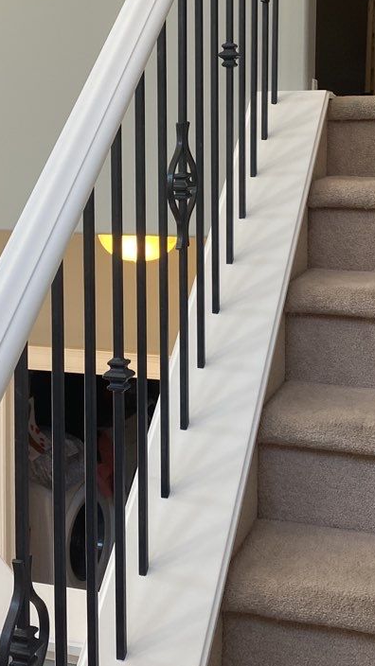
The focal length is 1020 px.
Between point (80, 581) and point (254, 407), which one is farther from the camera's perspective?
point (80, 581)

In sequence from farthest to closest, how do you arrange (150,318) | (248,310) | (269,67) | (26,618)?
(150,318) > (269,67) > (248,310) > (26,618)

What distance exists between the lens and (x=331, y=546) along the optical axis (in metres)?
1.72

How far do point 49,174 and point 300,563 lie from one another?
77cm

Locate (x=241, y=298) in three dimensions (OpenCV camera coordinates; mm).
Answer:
(105, -68, 1973)

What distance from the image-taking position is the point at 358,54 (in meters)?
7.30

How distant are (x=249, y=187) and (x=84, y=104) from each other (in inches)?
37.9

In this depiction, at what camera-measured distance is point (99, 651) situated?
1571 millimetres

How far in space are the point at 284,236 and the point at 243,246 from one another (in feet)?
0.28

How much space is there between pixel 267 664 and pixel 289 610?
0.36ft

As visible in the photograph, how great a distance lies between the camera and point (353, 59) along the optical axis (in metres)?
7.31

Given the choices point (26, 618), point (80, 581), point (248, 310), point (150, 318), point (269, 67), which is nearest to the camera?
point (26, 618)

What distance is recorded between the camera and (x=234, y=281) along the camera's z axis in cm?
202

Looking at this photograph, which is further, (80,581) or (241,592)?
(80,581)

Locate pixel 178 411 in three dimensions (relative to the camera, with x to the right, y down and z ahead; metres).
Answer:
(-0.02, 0.15, 1.99)

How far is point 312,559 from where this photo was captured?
5.45 ft

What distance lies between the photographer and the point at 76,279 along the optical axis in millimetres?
4829

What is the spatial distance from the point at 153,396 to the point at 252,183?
382 centimetres

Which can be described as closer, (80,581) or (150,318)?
(150,318)

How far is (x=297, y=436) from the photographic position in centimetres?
177

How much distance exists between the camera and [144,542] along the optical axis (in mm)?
1570

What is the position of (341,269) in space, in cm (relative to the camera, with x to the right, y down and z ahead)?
(34, -14, 225)

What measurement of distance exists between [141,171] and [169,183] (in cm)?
16
